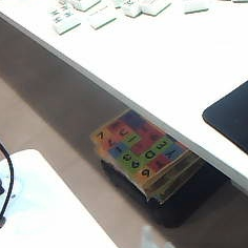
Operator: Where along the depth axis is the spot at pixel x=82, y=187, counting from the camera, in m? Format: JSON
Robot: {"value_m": 1.7}
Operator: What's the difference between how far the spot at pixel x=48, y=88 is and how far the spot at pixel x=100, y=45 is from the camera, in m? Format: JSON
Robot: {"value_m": 1.4}
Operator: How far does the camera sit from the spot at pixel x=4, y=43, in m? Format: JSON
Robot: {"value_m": 2.7}
